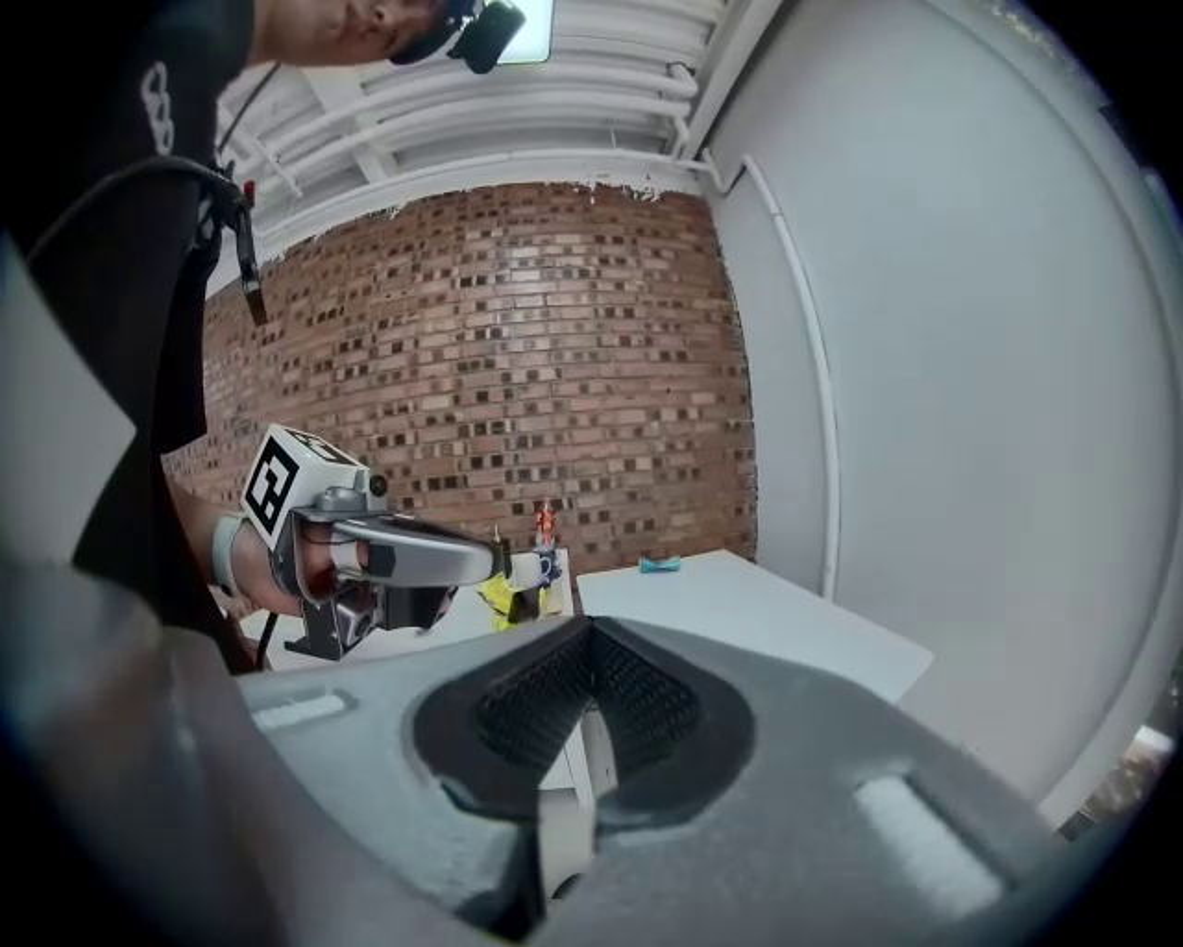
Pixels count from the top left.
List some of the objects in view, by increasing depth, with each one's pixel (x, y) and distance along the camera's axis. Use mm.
1. yellow cloth: [498, 592]; 736 mm
2. white cup: [531, 570]; 858 mm
3. red bottle: [544, 518]; 904 mm

